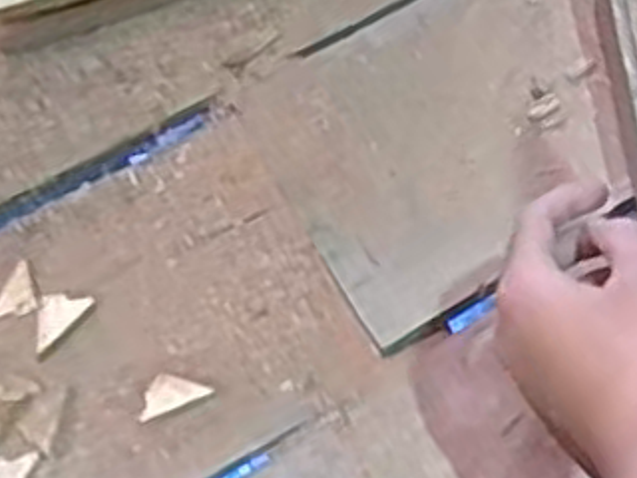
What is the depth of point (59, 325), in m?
0.606
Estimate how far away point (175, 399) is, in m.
0.591
